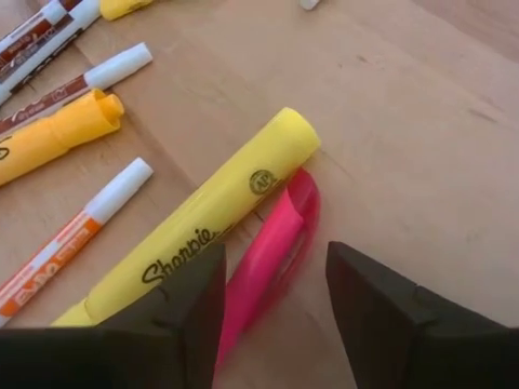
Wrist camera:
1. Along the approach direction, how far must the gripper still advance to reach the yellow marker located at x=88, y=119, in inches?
1.9 inches
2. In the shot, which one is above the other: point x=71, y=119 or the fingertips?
Point x=71, y=119
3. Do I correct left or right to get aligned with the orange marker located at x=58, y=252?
Left
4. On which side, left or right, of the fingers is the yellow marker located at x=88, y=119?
Left
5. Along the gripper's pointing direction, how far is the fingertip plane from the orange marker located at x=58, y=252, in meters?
0.022 meters
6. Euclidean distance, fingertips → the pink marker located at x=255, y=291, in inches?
0.5 inches
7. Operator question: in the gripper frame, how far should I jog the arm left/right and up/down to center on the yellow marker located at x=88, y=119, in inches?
Left 3.0 inches; up 1.4 inches
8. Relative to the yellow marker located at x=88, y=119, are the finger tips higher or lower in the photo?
Lower
